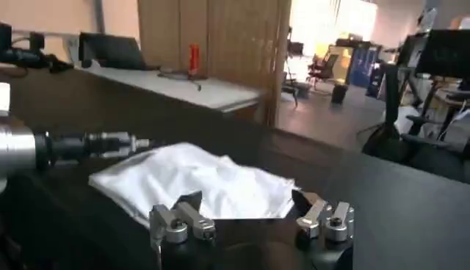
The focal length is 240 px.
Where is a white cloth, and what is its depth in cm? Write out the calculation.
Pixel: (173, 171)
Edges: (98, 189), (280, 177)
Apparent size = √((280 − 98)² + (189 − 177)²) = 182 px
True size ≈ 32.2 cm
Depth = focal length × true size ÷ apparent size = 240 × 32.2 ÷ 182 = 42.5 cm
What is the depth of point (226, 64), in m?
1.72
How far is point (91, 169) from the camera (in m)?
0.47
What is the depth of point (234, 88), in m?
1.45
